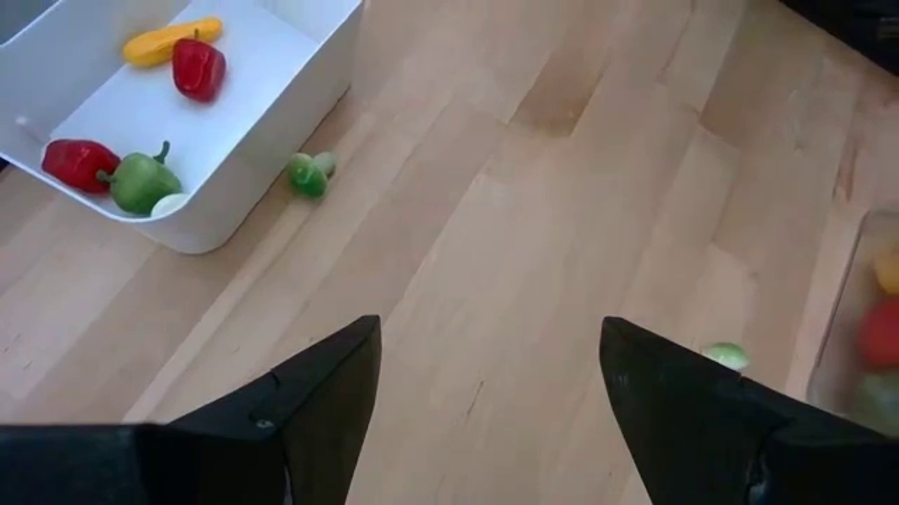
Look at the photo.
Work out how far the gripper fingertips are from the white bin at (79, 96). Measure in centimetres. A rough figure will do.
32 cm
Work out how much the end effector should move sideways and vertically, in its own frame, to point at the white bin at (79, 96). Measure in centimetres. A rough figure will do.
left 25 cm, then up 5 cm
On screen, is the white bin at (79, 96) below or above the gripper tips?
above
